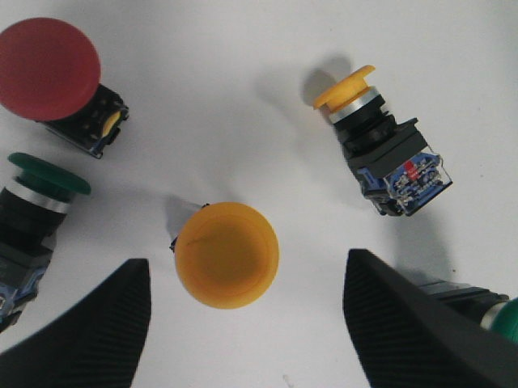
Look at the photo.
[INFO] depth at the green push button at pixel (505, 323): 6 in
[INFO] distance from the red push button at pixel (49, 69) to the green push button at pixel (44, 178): 2 in
